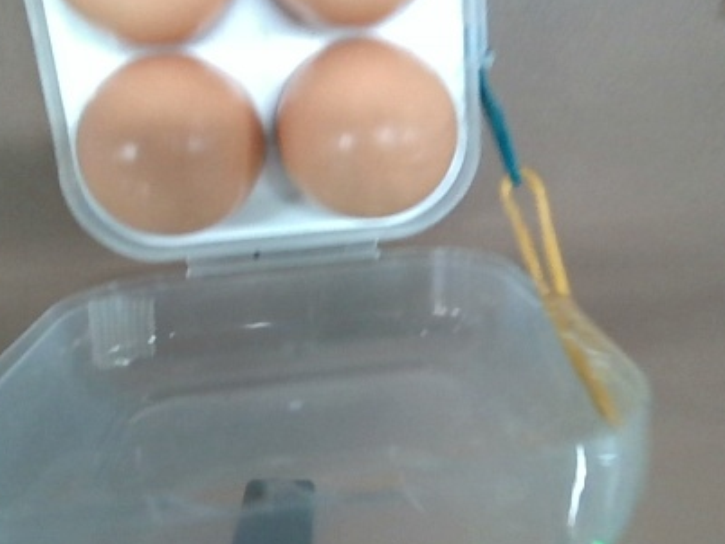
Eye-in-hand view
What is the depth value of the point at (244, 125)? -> approximately 15.3 cm
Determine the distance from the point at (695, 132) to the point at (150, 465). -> approximately 18.2 cm
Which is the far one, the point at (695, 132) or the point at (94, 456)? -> the point at (695, 132)
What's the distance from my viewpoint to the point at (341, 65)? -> approximately 15.0 cm
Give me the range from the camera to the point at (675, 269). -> approximately 22.9 cm
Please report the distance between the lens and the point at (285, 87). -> approximately 15.9 cm
